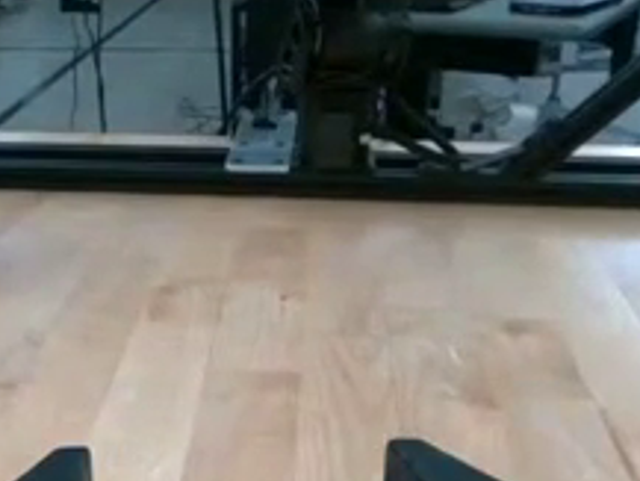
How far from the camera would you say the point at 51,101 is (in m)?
4.345

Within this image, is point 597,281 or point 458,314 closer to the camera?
point 458,314

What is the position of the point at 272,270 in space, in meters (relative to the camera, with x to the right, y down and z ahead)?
(-0.033, 0.020, 0.624)

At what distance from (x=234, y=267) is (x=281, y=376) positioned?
5.68 inches

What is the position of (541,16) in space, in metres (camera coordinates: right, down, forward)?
(0.247, -0.257, 1.192)

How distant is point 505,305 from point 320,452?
0.199m

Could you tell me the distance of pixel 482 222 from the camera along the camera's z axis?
2.351ft

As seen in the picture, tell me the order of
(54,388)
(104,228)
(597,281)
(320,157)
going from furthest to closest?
(320,157) > (104,228) > (597,281) > (54,388)

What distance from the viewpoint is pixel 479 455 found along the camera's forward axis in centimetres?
43.2

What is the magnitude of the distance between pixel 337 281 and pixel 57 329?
0.179m

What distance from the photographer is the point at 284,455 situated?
0.421 m

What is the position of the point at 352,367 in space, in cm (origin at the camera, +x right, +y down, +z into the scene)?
(1.5, 6.6, 50.3)

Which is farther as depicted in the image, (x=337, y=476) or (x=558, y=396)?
(x=558, y=396)

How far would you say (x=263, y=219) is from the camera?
0.709 m

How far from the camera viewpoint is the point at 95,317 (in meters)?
0.545

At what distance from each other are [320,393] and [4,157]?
447 millimetres

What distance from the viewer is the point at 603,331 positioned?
55.7 centimetres

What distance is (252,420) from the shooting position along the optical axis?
1.474ft

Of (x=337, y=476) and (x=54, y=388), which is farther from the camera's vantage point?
(x=54, y=388)

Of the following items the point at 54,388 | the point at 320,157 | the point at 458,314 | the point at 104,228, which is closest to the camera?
the point at 54,388

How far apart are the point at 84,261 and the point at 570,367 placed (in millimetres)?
306

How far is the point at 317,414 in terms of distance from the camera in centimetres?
45.6

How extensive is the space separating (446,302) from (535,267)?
8.5 cm
